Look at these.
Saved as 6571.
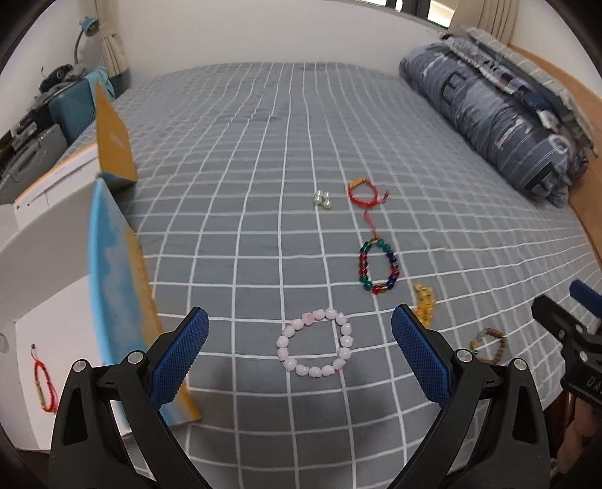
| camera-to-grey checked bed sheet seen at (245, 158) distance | 397 mm |
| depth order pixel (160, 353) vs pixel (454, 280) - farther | Pixel (454, 280) |
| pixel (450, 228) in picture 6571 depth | 313 mm |
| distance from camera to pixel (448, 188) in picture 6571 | 385 mm |
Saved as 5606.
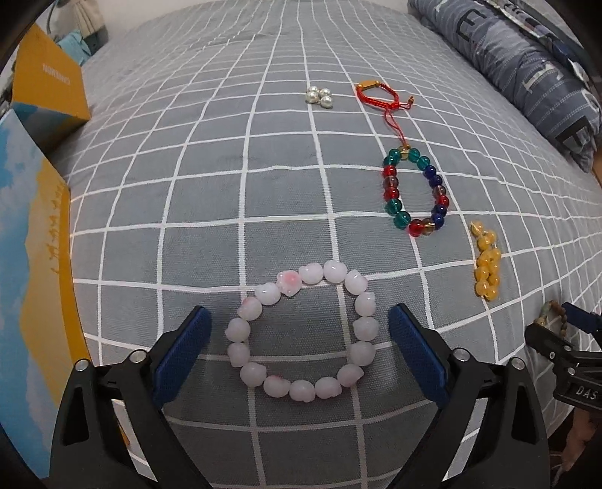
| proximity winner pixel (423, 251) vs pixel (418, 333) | Pixel (418, 333) |
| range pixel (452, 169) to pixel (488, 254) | 78 mm |
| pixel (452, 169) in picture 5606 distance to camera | 156 mm |
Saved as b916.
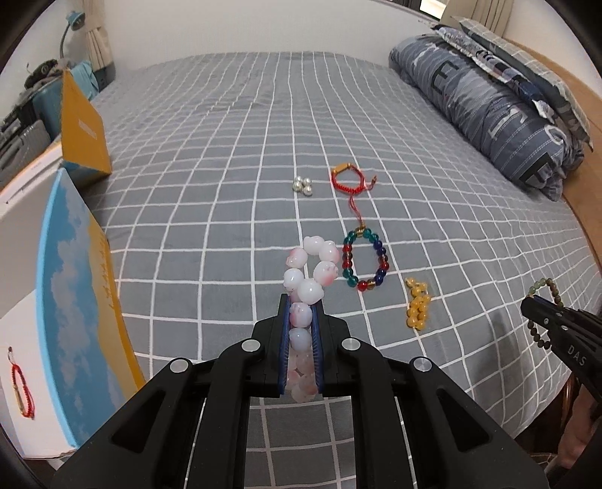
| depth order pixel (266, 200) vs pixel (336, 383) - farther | Pixel (266, 200) |
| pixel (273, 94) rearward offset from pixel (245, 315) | 353 mm |
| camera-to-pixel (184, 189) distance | 276 mm |
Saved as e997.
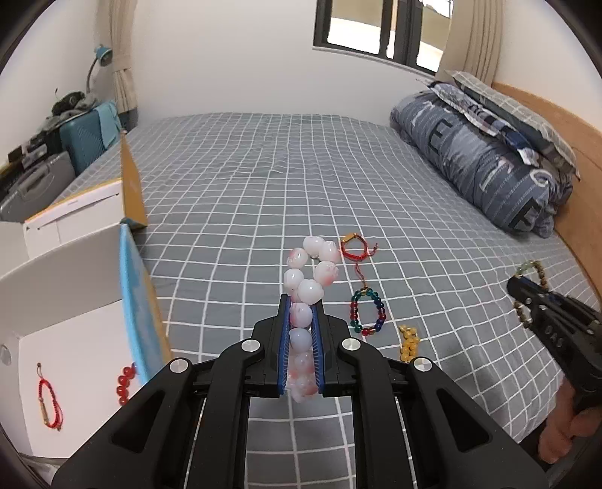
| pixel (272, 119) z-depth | 973 mm |
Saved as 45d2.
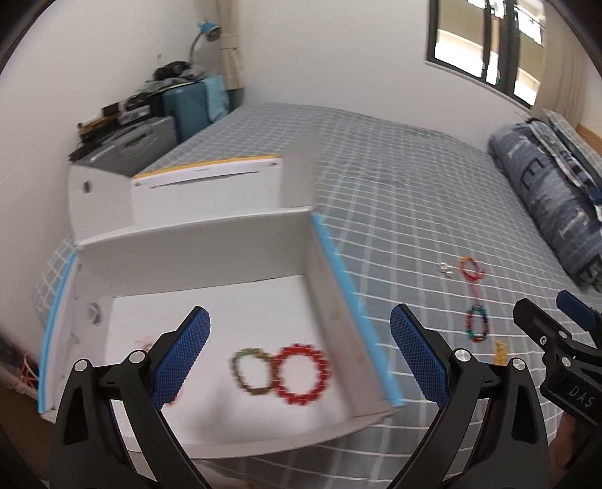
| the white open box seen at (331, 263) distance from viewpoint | 226 mm |
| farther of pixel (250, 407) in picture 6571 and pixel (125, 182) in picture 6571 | Pixel (125, 182) in picture 6571 |
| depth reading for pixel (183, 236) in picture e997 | 381 mm |
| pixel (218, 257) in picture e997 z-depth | 352 mm |
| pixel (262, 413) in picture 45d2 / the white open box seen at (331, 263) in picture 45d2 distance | 185 mm |
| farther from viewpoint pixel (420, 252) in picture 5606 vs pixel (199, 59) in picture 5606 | Pixel (199, 59) in picture 5606 |
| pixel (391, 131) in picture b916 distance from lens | 472 mm |
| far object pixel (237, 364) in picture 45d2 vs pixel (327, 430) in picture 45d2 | Pixel (237, 364) in picture 45d2 |
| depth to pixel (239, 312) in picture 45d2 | 301 mm |
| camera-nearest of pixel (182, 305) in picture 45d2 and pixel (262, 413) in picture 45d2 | Pixel (262, 413) in picture 45d2 |
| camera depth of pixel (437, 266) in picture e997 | 376 mm |
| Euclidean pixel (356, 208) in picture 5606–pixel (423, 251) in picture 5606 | 48 mm |
